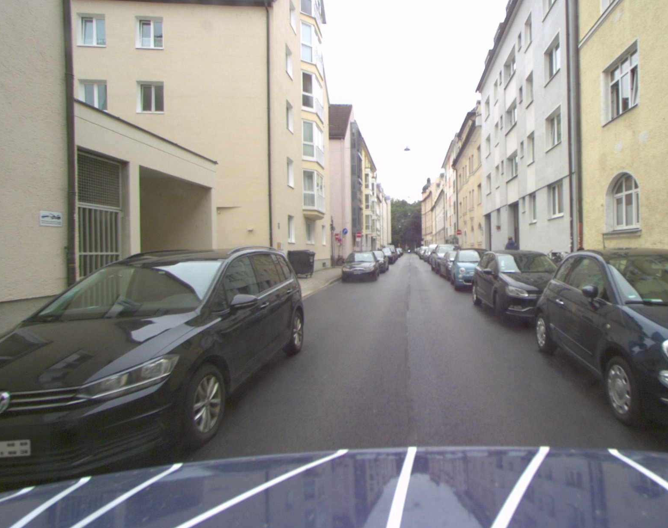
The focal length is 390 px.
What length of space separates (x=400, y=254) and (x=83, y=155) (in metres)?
59.7

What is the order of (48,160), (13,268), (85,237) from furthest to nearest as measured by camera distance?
(85,237)
(48,160)
(13,268)

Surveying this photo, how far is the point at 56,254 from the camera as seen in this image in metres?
7.44

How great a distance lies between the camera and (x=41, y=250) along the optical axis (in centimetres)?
718

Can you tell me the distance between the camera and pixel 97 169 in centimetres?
882

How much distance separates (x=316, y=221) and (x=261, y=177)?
23.3 ft

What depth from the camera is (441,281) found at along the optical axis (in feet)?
59.7

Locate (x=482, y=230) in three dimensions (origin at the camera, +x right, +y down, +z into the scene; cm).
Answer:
(1207, -269, 2952)

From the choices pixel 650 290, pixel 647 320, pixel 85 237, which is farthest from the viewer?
pixel 85 237

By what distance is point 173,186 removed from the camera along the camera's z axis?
1252 centimetres

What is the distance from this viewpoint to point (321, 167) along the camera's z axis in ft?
77.5

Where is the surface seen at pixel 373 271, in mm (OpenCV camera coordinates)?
(2072, 341, 18685)

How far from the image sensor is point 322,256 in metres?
26.5

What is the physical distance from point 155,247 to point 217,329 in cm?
964

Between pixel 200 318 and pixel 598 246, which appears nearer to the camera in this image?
pixel 200 318

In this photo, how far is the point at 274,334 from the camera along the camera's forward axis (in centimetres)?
535

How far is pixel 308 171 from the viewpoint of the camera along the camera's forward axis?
73.3ft

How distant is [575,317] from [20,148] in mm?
8069

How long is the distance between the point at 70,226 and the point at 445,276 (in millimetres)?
14619

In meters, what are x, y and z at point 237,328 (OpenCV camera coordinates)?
(-0.86, 0.61, 4.02)

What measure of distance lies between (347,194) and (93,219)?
29.0 meters

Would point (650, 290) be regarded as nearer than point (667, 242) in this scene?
Yes
